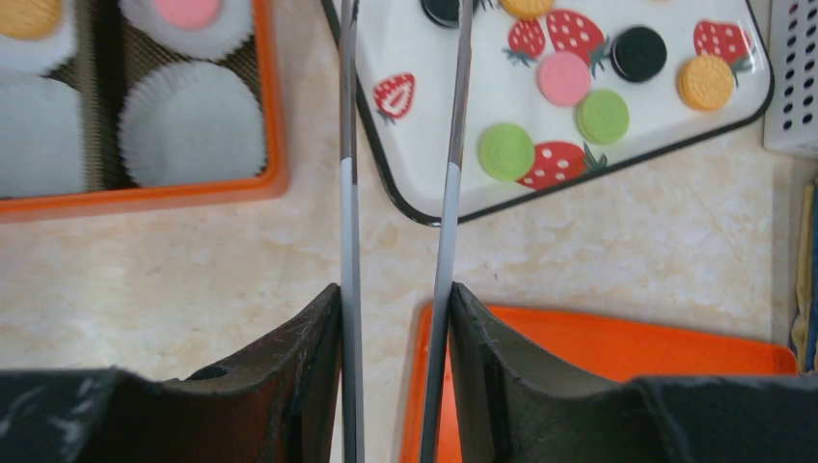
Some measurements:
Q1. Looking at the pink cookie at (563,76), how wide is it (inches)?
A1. About 1.7 in.

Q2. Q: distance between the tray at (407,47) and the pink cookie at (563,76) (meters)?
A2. About 0.129 m.

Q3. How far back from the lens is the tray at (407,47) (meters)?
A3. About 0.322 m.

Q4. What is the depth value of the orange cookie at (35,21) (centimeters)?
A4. About 27.3 cm.

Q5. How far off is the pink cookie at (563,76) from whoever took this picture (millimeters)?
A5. About 337 mm.

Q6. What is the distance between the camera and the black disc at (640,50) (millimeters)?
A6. About 343 mm.

